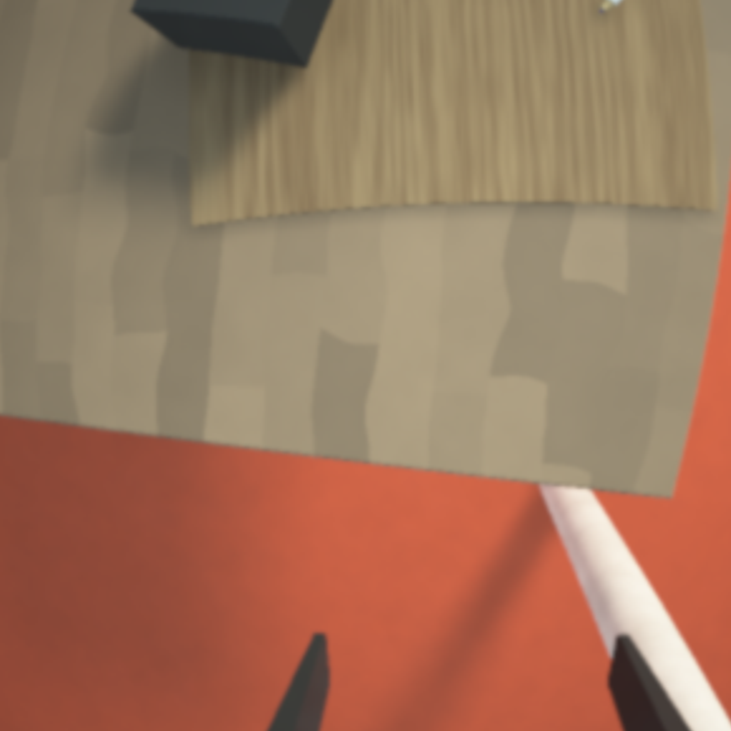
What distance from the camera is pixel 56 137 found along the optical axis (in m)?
0.33

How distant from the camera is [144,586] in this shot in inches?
53.91

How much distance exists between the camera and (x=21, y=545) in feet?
4.61

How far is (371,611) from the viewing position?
4.269 feet

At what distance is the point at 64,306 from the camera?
1.121ft

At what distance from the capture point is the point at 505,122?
0.958 ft

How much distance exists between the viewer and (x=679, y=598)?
1204 mm

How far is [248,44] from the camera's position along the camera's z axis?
0.27 metres

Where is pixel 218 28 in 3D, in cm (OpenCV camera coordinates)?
(-7.5, -16.5, 25.7)

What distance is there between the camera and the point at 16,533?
1400mm
